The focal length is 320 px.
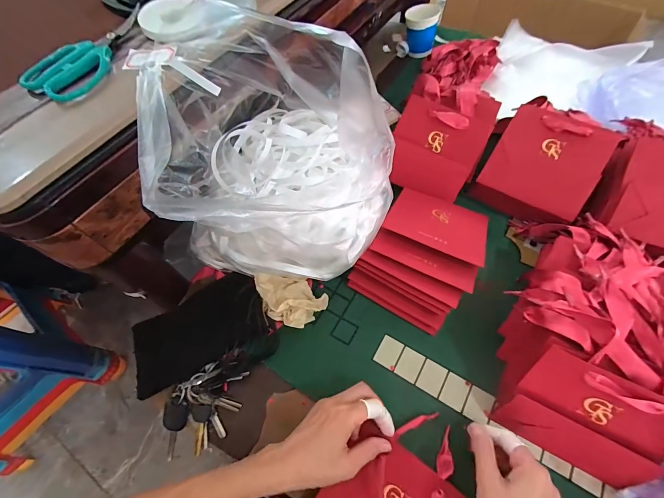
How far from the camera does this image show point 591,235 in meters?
0.44

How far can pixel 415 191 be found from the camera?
1.750ft

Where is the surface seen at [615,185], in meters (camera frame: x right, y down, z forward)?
(0.394, -0.088, 0.456)

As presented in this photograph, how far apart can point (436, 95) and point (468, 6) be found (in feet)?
2.81

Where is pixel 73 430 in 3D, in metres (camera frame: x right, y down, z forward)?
(-0.732, 0.515, 0.895)

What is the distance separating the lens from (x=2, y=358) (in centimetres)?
66.2

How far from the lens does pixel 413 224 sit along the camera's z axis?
1.506 feet

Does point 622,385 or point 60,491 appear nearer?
point 622,385

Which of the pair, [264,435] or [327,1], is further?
[327,1]

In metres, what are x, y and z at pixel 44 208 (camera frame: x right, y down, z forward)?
(-0.261, -0.037, 0.283)

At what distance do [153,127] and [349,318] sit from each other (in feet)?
1.11

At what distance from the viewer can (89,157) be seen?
0.985 ft

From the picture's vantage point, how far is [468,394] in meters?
0.42

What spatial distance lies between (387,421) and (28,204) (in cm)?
41.1

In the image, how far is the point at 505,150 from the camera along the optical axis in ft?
1.62

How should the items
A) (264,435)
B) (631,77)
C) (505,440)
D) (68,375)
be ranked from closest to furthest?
(505,440)
(264,435)
(631,77)
(68,375)

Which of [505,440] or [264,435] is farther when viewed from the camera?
[264,435]

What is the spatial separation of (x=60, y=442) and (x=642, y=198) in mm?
1387

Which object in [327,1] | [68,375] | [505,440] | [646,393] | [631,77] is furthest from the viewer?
[68,375]

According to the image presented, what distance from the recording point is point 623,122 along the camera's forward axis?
54.8 cm

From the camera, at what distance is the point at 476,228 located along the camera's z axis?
0.48 metres

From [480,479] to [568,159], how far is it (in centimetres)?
43.2

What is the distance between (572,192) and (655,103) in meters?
0.32
